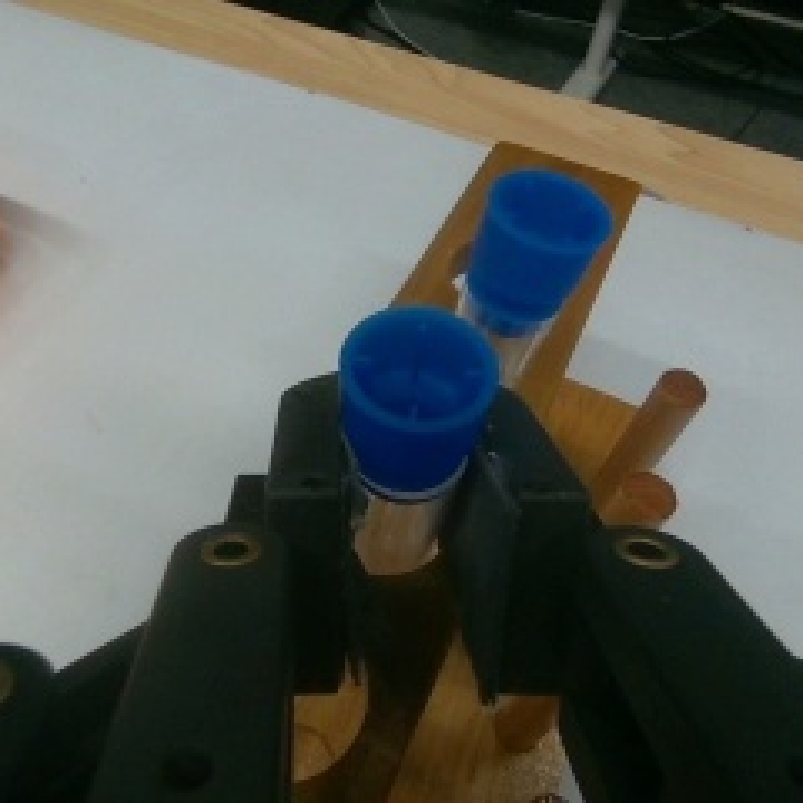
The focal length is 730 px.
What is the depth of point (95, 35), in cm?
37.7
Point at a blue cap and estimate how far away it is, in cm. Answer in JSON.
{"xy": [416, 359], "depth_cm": 6.9}
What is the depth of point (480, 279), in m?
0.101
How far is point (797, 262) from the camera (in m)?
0.279
